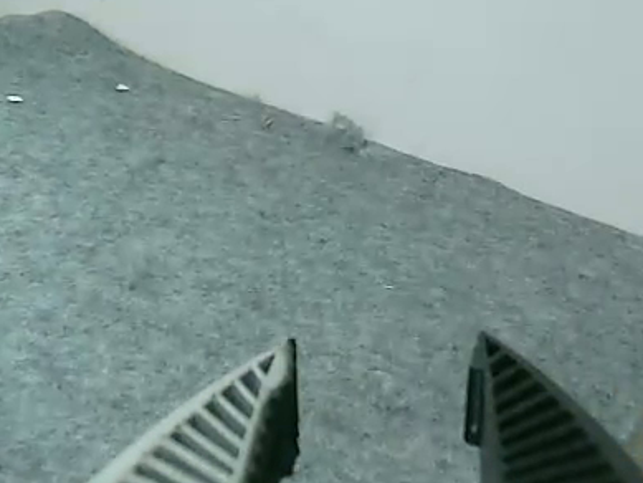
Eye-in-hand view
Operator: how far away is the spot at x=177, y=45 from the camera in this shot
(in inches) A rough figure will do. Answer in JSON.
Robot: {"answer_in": 23}
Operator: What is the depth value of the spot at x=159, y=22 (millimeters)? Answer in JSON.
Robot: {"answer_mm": 581}
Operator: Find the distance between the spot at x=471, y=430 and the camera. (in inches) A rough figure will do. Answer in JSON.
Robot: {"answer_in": 5}
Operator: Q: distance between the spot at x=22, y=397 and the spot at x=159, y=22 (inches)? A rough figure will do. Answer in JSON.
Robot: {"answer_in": 13}
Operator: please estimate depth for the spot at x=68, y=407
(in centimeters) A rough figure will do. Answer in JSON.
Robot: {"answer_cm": 33}
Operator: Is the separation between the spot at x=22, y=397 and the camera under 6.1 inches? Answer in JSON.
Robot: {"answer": false}
